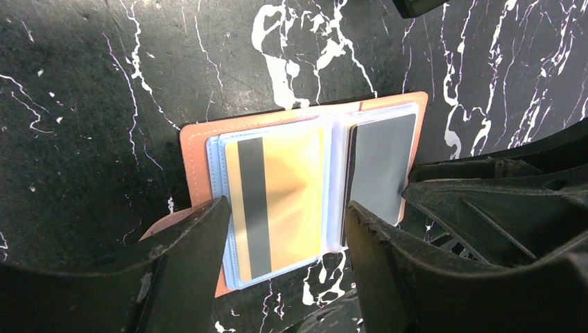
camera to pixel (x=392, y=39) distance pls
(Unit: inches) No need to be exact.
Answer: The depth is 7 in.
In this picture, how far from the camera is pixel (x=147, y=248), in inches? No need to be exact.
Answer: Roughly 3 in from the viewpoint.
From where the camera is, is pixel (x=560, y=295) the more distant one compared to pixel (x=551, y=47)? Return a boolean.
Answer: false
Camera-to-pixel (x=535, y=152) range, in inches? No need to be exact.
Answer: Maybe 7 in.
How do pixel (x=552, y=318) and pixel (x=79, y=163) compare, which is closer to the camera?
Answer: Pixel (x=552, y=318) is the nearer one.
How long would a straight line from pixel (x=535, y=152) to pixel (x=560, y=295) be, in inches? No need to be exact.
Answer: ~8 in
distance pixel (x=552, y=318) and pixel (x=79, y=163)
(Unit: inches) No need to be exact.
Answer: About 6 in.
